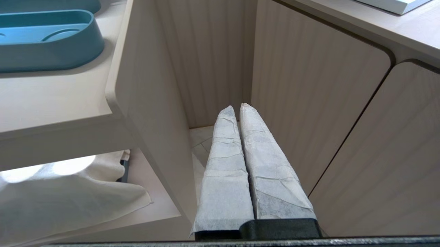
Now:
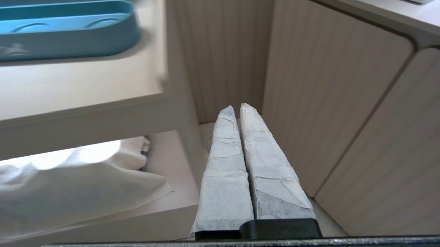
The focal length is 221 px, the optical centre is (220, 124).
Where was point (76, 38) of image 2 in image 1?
[28, 52]
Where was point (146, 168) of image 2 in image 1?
[126, 179]
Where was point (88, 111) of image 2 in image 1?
[34, 133]
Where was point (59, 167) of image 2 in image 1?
[30, 179]
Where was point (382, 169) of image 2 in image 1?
[365, 182]
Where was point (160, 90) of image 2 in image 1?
[109, 111]
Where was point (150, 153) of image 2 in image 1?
[130, 162]
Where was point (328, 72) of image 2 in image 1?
[310, 82]
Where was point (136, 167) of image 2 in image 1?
[114, 178]
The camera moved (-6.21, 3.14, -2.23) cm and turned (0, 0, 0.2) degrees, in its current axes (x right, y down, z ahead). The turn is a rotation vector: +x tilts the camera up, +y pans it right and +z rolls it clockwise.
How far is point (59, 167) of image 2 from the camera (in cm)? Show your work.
Match in image 1: (30, 179)
Lens distortion: small
Without the rotation = (30, 179) rotated by (0, 0, -0.2) degrees = (30, 180)
Shift in x = 30 − 59 = -29 px
Pixels from centre = 30 − 220 = -190 px
Depth = (focal length × move right − pixels from centre × move ahead) ÷ shift = (221 × (-6.21) − (-190) × (-2.23)) ÷ (-29) = (-1372.41 − 423.7) ÷ (-29) = -1796.11 ÷ (-29) = 61.9 cm
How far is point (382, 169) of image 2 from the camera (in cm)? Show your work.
Match in image 1: (365, 182)
Lens distortion: small
Without the rotation = (365, 182) rotated by (0, 0, -0.2) degrees = (365, 181)
Shift in x = 365 − 382 = -17 px
Pixels from centre = 365 − 220 = 145 px
Depth = (focal length × move right − pixels from centre × move ahead) ÷ shift = (221 × (-6.21) − 145 × (-2.23)) ÷ (-17) = (-1372.41 − (-323.35)) ÷ (-17) = -1049.06 ÷ (-17) = 61.7 cm
